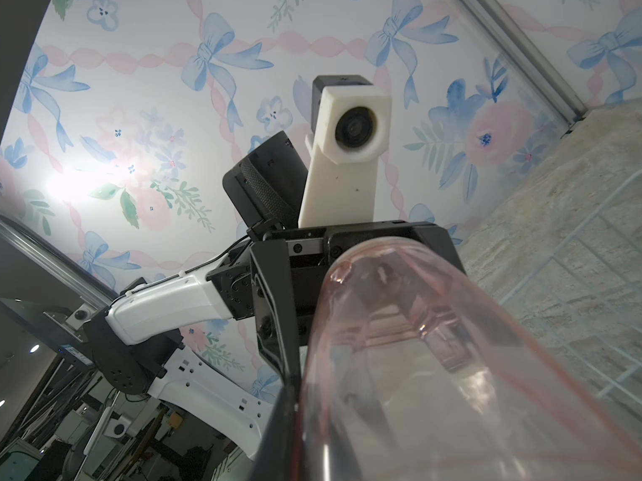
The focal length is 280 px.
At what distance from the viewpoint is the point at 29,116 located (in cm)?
57.4

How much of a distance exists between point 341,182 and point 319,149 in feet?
0.083

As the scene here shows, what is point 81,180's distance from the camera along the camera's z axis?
61.5cm

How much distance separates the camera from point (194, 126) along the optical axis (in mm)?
592

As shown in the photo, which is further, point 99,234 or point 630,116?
point 99,234

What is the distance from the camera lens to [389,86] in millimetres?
615

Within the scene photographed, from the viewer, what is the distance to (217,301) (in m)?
0.291

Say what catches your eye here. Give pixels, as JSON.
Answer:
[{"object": "pink tumbler", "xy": [464, 383]}]

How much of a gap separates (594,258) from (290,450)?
472 millimetres

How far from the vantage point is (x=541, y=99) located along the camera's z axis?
0.630 metres

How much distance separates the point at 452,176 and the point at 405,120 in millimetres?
162

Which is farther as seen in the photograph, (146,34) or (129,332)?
(146,34)

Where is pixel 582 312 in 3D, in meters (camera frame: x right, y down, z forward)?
(0.304, 0.079, 0.351)

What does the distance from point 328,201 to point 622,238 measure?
1.352 feet

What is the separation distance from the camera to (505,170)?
66.5 cm

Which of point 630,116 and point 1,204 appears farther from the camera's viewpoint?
point 1,204

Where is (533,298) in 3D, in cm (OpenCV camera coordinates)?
(29.2, 7.6, 41.1)

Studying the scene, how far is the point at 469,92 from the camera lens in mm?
625
